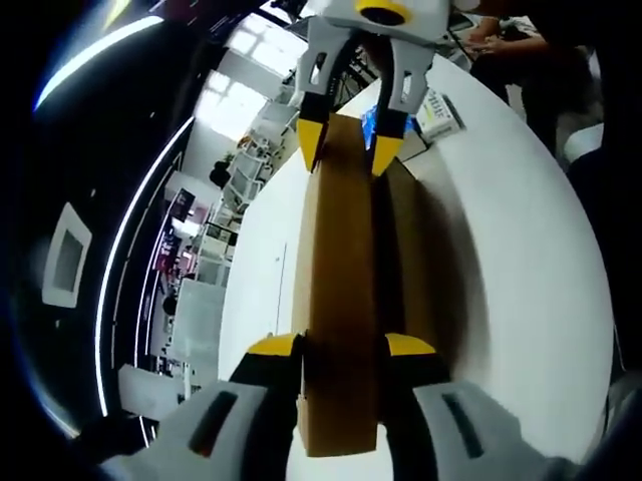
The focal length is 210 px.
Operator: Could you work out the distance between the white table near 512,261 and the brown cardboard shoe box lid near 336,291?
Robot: 189 mm
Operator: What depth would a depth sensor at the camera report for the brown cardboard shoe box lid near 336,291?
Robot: 113 mm
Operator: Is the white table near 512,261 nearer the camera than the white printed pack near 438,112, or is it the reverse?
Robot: The white table
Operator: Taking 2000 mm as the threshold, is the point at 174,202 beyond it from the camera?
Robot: Yes
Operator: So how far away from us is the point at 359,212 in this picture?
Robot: 139 mm
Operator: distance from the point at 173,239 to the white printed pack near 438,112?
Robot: 3619 mm
